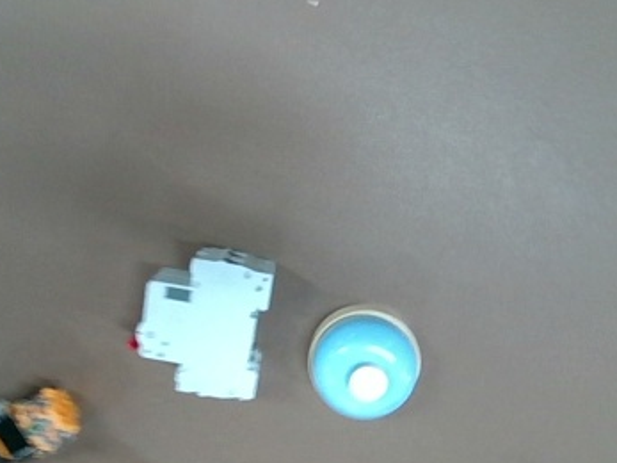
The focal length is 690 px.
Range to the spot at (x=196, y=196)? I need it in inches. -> About 15.4 inches.
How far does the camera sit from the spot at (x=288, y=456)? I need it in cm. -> About 41.8 centimetres.
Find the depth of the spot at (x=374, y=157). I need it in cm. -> About 38.7 centimetres.
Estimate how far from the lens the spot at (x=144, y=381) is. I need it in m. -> About 0.410 metres.
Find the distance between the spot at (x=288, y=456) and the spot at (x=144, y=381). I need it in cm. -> About 10.0 centimetres.
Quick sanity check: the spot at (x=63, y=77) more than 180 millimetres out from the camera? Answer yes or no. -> Yes.
